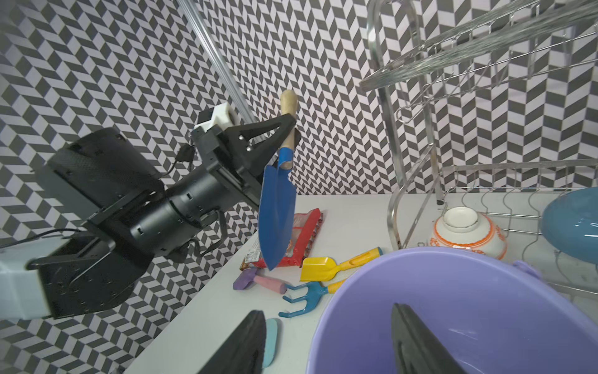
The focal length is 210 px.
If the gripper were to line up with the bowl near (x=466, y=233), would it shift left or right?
right

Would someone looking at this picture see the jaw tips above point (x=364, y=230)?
no

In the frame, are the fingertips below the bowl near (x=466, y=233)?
yes

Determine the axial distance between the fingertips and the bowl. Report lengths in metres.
about 0.192 m

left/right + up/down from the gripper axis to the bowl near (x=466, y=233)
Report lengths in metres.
right by 0.219 m; down by 0.095 m

